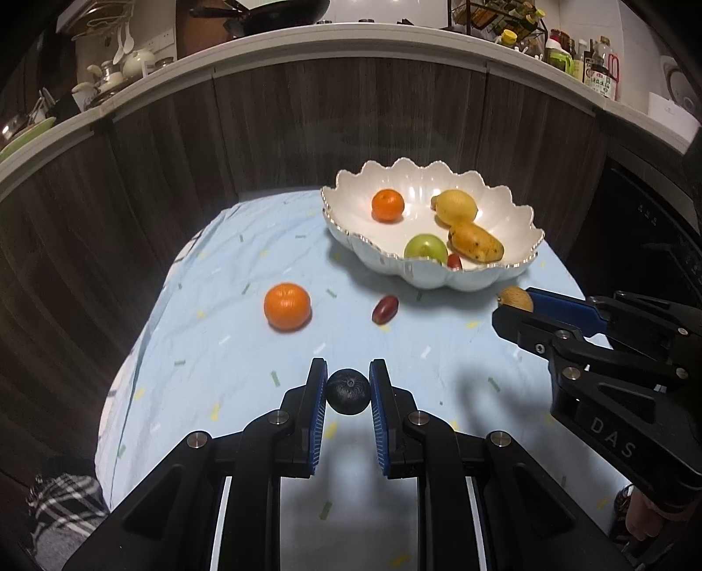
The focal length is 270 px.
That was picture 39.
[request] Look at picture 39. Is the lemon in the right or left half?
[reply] right
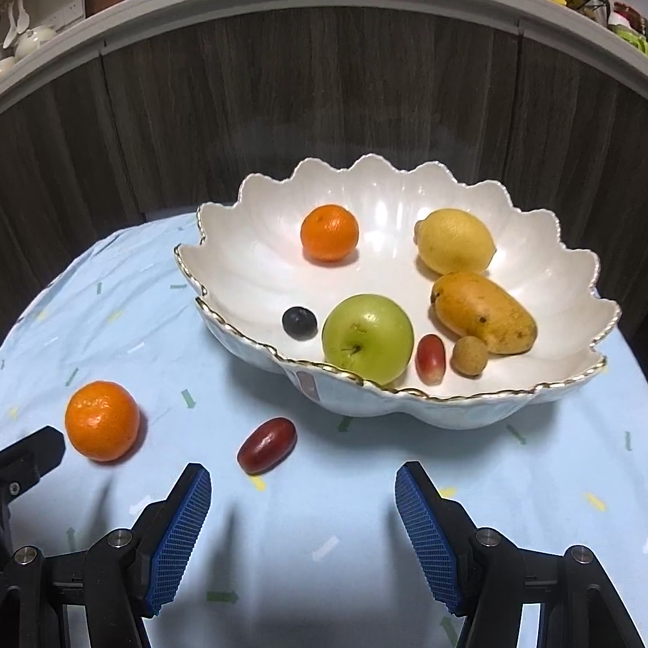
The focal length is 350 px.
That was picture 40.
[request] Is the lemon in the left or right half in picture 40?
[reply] right
